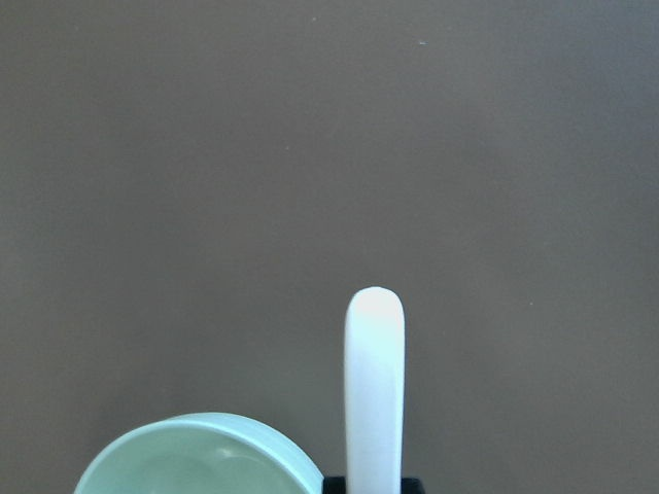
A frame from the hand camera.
| distance from camera to the point at (x=476, y=266) | 0.229 metres |
| line length the point at (x=229, y=250) to the point at (x=211, y=164) | 0.047 metres |
| camera-to-point at (x=54, y=419) distance | 0.281 metres |
| the point at (x=103, y=396) distance to camera | 0.274 metres |
| Euclidean the point at (x=476, y=266)–the point at (x=218, y=150) | 0.145 metres |
| lens-to-point at (x=229, y=250) distance | 0.254 metres |
| point-to-point distance the point at (x=54, y=419)–the point at (x=160, y=373) | 0.077 metres |
